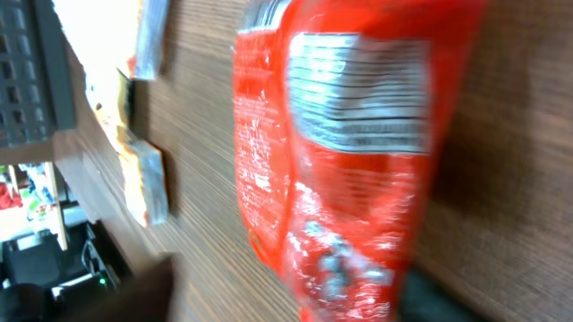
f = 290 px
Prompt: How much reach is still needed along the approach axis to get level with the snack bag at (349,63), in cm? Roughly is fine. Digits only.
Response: 1

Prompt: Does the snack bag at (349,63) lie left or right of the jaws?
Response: right

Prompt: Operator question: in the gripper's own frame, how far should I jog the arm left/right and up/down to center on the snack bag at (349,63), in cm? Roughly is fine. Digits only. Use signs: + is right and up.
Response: 2, 6

